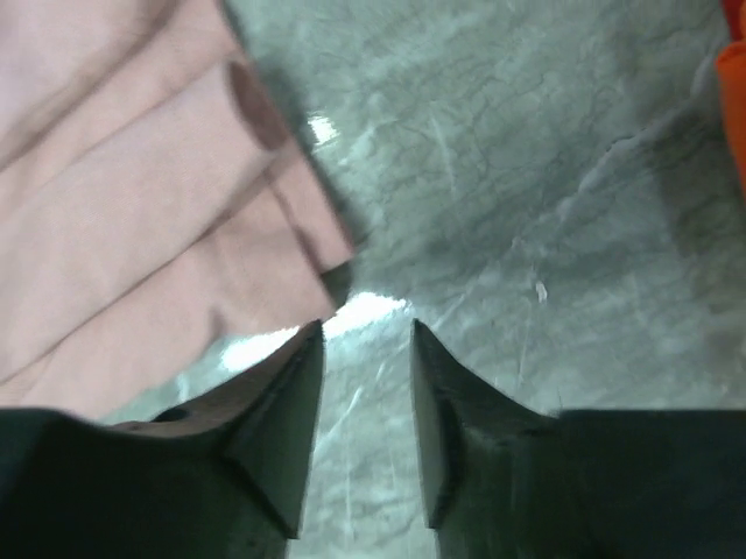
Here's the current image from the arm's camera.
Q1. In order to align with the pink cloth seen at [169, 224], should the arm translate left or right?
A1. left

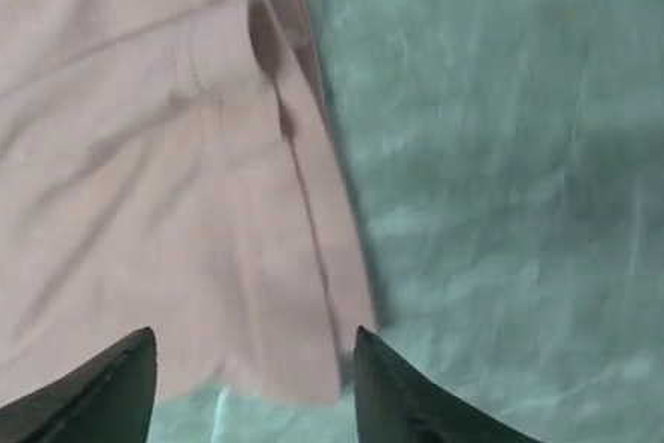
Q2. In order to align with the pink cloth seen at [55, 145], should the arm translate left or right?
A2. left

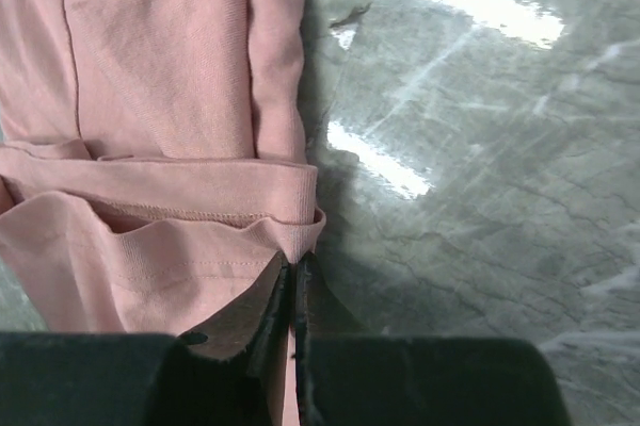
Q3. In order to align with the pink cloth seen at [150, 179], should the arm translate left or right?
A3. left

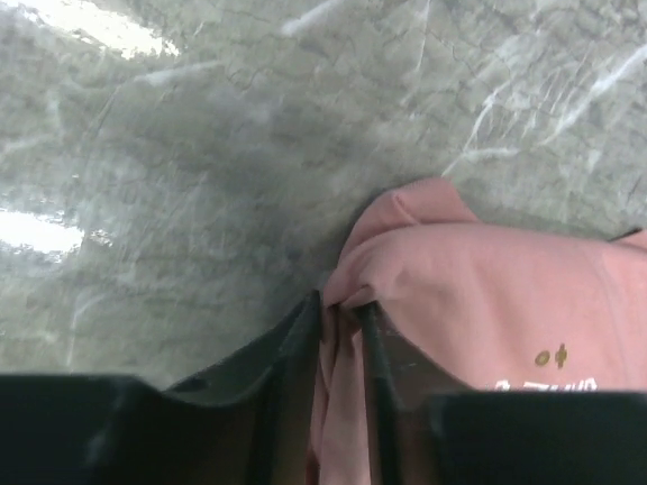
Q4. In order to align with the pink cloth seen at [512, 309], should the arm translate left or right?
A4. right

